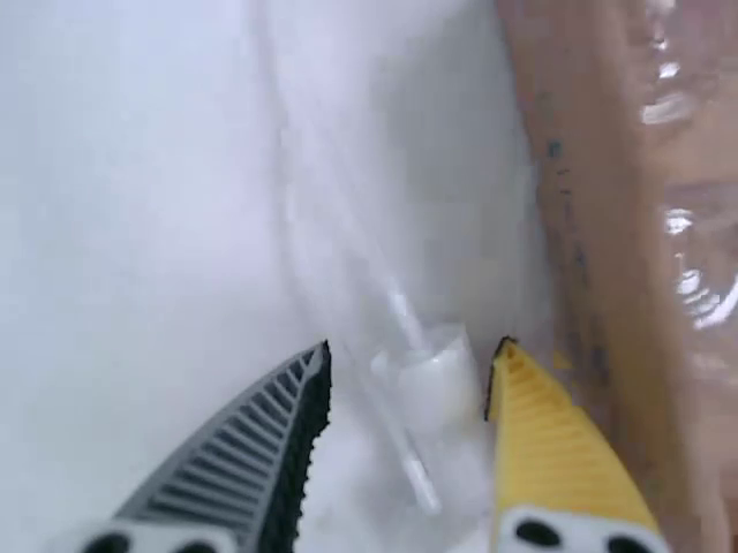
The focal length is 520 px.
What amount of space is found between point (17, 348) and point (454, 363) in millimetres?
118

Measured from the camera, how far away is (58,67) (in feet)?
0.447

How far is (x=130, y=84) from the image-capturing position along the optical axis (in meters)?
0.136

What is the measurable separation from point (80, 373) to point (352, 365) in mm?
74

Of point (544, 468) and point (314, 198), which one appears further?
point (314, 198)

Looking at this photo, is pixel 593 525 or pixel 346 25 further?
pixel 346 25

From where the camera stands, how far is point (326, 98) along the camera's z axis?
0.134 metres

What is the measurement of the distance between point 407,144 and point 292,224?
0.036 metres

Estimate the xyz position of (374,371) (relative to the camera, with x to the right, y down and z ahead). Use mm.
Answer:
(1, 25, 141)

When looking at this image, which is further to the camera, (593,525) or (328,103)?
(328,103)

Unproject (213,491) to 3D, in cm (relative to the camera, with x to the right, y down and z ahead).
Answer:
(-2.5, 3.4, 8.4)

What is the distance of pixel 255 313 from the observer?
0.448 feet

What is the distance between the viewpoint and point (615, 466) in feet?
0.295

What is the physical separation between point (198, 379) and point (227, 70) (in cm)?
8.1

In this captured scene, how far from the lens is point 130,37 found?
134 mm

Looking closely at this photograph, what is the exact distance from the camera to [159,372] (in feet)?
0.461

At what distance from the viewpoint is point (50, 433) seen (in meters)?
0.144
